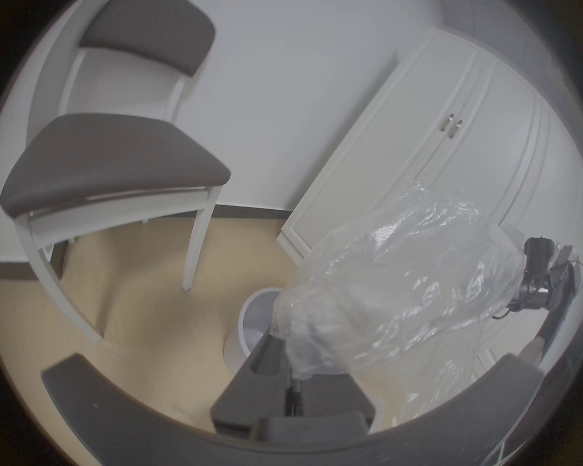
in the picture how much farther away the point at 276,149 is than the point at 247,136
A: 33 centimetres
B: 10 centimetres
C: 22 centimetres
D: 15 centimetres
D
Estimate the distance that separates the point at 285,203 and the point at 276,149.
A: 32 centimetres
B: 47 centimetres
B
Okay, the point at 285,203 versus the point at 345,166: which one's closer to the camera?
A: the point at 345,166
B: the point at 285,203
A
